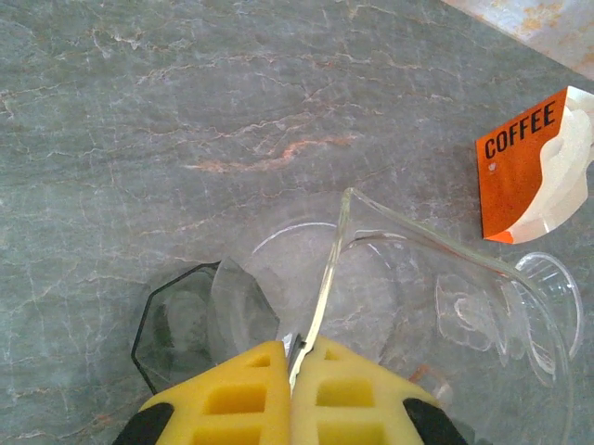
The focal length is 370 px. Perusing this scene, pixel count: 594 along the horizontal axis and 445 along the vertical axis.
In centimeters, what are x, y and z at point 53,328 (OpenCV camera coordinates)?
(-16.9, 7.4, 25.5)

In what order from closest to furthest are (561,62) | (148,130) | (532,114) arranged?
(148,130) → (532,114) → (561,62)

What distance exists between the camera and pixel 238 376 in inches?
2.83

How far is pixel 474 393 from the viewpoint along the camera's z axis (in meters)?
0.34

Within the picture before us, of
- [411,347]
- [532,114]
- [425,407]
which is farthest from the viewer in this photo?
[532,114]

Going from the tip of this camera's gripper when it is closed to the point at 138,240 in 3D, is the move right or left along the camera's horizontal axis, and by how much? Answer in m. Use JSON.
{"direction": "left", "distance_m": 0.123}

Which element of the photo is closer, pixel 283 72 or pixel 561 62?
pixel 283 72

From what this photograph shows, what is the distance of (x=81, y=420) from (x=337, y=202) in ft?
0.90

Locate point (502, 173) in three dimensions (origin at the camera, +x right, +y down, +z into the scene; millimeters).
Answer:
(243, -57, 419)

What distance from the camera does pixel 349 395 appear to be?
0.07m

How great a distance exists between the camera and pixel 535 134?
0.37 metres

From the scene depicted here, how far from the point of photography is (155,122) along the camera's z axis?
1.012ft

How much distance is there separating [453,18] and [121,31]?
0.43m

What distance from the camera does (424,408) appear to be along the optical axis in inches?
2.38

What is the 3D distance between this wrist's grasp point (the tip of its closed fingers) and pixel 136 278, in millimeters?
224

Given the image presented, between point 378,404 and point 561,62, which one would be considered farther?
point 561,62

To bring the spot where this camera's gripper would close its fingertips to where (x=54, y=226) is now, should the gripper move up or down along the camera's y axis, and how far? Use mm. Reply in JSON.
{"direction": "up", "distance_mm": 32}

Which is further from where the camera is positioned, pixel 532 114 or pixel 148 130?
pixel 532 114

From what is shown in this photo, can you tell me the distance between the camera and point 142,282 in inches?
11.14

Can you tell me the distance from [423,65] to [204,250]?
1.166 ft

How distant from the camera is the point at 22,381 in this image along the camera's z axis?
0.798 ft

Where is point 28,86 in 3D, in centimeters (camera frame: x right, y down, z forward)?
(-20.1, -10.4, 27.5)

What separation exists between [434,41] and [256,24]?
0.810 feet

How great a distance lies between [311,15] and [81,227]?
1.040 ft

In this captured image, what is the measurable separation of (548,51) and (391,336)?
0.54 meters

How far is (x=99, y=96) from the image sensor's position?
294mm

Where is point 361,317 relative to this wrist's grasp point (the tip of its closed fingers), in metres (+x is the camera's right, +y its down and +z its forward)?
(0.060, 0.049, 0.229)
